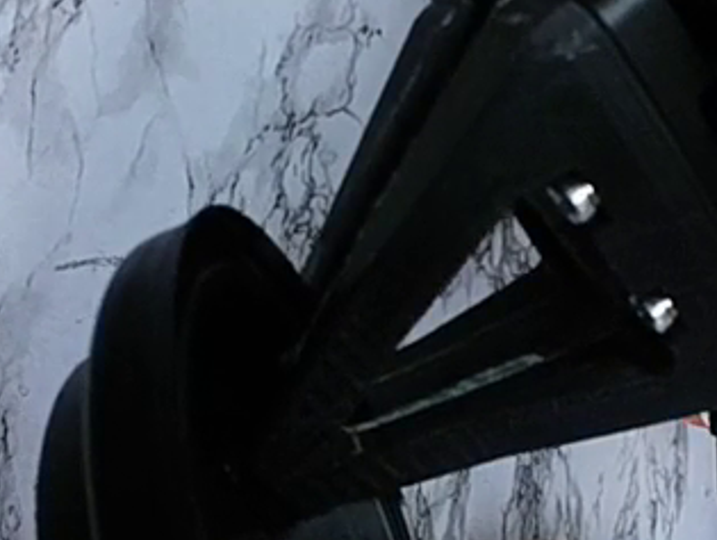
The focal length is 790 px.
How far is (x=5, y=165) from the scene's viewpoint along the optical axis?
235mm

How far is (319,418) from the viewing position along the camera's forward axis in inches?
4.39

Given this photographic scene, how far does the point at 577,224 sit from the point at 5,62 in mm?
211

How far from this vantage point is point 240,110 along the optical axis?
1.012 ft

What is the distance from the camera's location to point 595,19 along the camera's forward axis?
82 mm

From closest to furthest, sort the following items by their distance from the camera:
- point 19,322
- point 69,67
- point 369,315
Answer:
point 369,315
point 19,322
point 69,67

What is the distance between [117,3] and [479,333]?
0.684 feet

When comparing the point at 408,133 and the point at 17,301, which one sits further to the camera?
the point at 17,301

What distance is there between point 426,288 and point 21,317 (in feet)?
0.579

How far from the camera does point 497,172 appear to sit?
91 millimetres

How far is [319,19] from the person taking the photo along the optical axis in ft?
1.137

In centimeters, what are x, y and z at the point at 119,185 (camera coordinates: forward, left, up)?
(26.6, 8.4, 2.9)

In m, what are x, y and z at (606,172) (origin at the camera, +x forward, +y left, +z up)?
(0.089, -0.029, 0.012)

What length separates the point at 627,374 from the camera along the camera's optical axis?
107mm

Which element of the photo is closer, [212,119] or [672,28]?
[672,28]

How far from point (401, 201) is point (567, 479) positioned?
1.322 feet

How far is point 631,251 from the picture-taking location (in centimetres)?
9.5

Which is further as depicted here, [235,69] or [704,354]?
[235,69]

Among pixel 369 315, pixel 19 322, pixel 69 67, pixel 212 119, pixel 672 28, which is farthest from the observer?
pixel 212 119

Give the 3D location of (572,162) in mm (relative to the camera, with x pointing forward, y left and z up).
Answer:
(89, -25, 13)

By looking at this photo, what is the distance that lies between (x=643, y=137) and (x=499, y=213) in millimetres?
20

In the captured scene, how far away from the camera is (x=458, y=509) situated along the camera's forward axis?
0.377 meters

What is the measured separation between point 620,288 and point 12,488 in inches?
7.89
